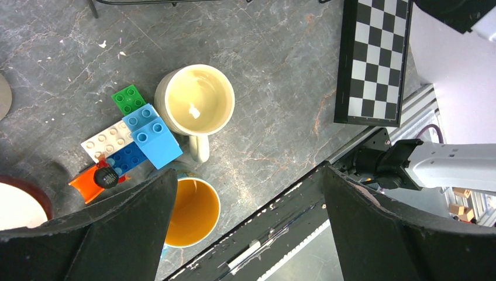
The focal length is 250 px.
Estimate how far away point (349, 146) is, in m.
0.547
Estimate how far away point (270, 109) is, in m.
0.459
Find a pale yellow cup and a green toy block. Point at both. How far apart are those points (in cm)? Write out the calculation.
Pale yellow cup: at (195, 92), depth ≈ 39.5 cm
Green toy block: at (128, 99), depth ≈ 32.5 cm
Gap in the image plane ≈ 7.5 cm
Depth gap = 39.5 - 32.5 = 7.0 cm
Distance = sqrt(gap in the image plane^2 + depth gap^2) = sqrt(7.5^2 + 7.0^2) = 10.3 cm
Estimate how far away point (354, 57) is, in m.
0.482
